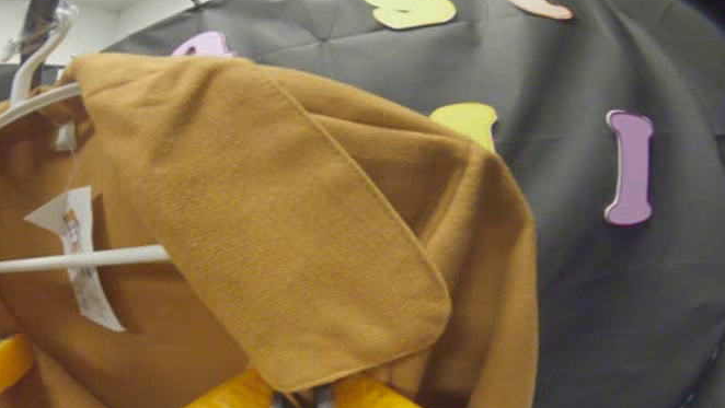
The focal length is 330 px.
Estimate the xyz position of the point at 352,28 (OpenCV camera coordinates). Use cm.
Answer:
(0.4, -40.5, 56.5)

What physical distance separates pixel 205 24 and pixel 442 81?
1.912 feet

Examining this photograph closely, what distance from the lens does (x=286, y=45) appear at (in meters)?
0.602

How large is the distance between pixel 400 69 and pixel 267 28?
31.1 centimetres

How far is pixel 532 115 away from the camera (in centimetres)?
50.1

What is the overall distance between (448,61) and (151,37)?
0.772m

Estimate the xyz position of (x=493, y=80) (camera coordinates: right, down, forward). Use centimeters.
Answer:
(24.7, -26.4, 51.3)

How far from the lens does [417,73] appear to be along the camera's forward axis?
0.550 m

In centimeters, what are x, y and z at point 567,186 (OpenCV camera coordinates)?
(37.2, -5.8, 49.4)

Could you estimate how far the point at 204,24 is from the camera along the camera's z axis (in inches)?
24.82

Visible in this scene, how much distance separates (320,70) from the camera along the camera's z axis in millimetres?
595

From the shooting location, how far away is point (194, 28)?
0.636 meters

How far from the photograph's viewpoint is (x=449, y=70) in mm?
534

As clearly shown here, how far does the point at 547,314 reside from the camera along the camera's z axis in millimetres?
533

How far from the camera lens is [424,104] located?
558 millimetres
